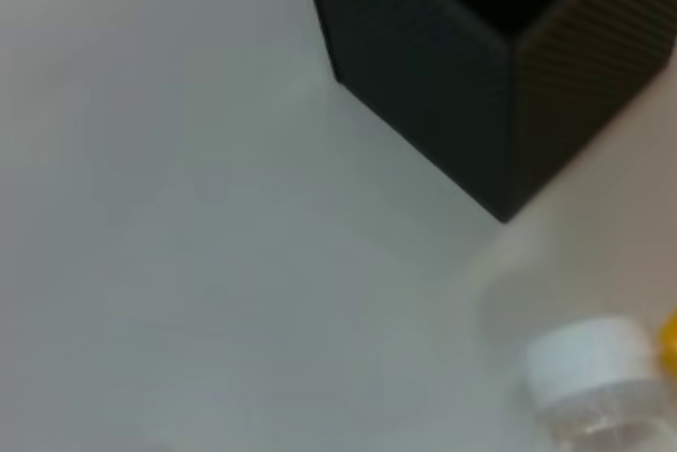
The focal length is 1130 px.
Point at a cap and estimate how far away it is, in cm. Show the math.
Pixel: (591, 355)
Opposite edges: (580, 324), (598, 387)
Apparent size = √((598 − 580)² + (387 − 324)²) = 66 px
Real size ≈ 1.6 cm
Distance = focal length × real size / apparent size = 1130 × 1.6 / 66 = 27.4 cm
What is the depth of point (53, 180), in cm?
34.3
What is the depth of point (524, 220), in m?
0.325
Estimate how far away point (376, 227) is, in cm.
32.8
